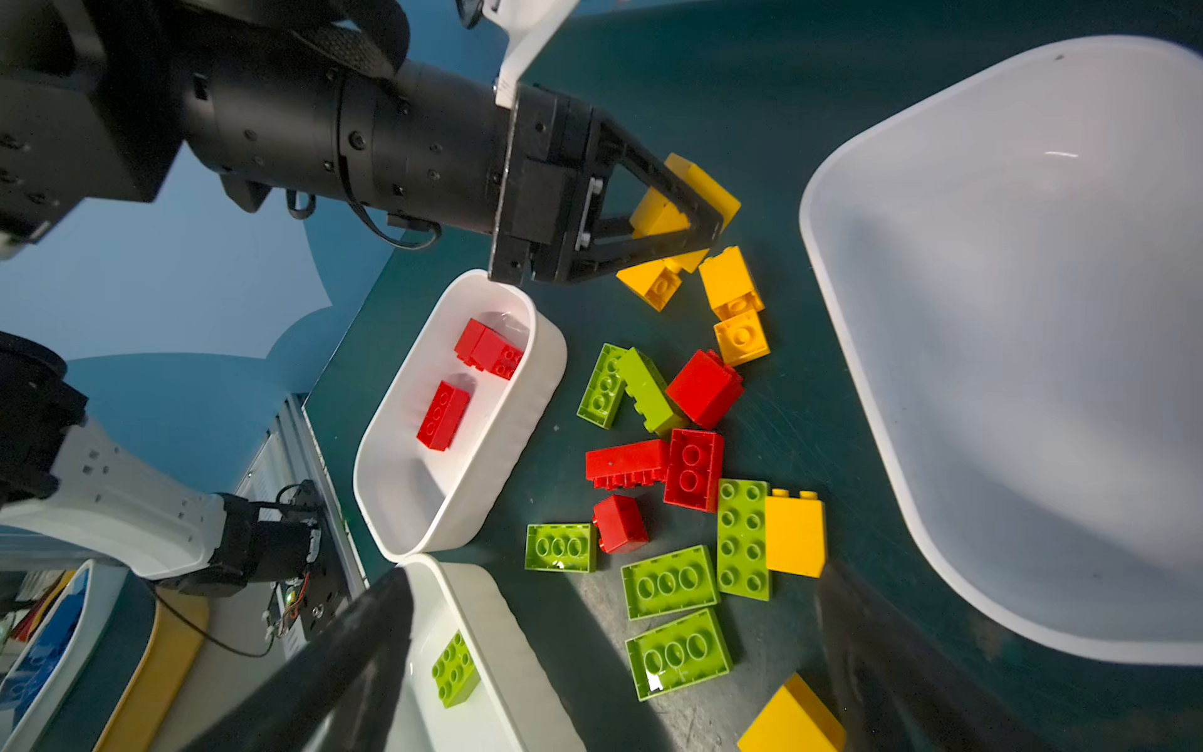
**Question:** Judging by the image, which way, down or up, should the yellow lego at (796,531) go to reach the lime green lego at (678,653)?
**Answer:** down

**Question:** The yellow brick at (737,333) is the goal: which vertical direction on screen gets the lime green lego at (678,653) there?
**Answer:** up

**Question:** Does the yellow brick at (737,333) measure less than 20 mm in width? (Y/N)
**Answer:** N

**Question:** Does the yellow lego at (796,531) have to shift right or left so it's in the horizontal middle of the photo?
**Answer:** left

